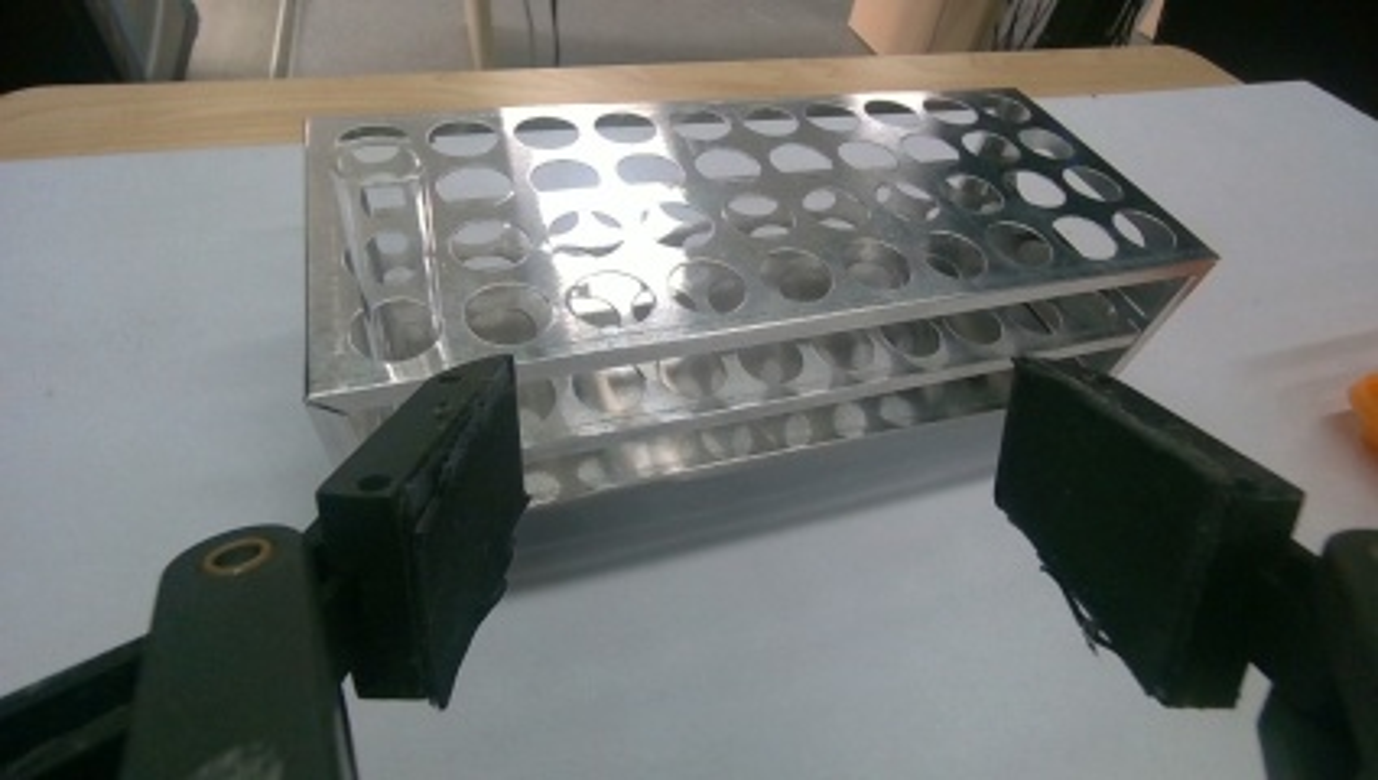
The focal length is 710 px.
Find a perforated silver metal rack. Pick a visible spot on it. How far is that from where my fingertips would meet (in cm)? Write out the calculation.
Where the fingertips would meet: pixel (751, 402), depth ≈ 11.2 cm
Perforated silver metal rack: pixel (762, 274), depth ≈ 17.5 cm
Ahead = object depth - fingertip depth = 17.5 - 11.2 = 6.3 cm
Right of the fingertips ≈ 0.8 cm
Down from the fingertips ≈ -3.1 cm
Total distance = sqrt(ahead^2 + right^2 + down^2) = sqrt(6.3^2 + 0.8^2 + (-3.1)^2) = 7.1 cm
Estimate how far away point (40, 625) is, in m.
0.17
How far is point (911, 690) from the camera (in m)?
0.18
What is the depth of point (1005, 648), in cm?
19.6
